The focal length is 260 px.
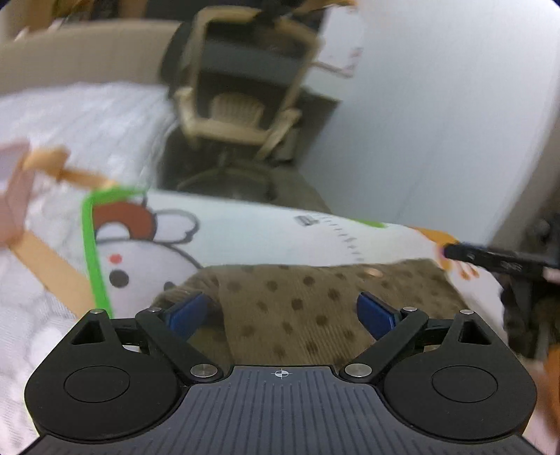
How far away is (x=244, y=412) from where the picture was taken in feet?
0.150

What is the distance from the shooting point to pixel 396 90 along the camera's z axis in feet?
3.243

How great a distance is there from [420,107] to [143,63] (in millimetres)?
1230

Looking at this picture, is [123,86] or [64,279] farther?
[123,86]

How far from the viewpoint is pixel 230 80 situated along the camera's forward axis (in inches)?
33.59

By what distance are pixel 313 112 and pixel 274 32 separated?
1015mm

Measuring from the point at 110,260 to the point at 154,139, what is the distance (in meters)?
0.423

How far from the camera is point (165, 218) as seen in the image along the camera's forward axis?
10.53 inches

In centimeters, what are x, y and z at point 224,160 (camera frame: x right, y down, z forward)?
(-27.6, -34.7, 125.8)

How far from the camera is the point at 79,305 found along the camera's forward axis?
0.171 metres

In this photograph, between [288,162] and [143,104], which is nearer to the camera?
[143,104]

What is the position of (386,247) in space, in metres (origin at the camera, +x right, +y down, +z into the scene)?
(0.165, 0.027, 0.377)

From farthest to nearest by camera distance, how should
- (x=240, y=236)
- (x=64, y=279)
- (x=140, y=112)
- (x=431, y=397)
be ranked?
(x=140, y=112)
(x=240, y=236)
(x=64, y=279)
(x=431, y=397)

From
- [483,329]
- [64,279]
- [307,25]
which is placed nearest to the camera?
[483,329]

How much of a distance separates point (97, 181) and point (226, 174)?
975 millimetres

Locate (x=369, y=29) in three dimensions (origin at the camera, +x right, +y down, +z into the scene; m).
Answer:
(0.513, -1.141, 1.089)

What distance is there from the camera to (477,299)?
353 mm

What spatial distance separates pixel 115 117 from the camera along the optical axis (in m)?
0.537

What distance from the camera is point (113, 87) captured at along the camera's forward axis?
79.9 cm

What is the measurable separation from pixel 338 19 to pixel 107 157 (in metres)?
1.496

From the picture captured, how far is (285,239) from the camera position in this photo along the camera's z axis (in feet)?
1.012

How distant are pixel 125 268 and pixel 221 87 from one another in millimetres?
878
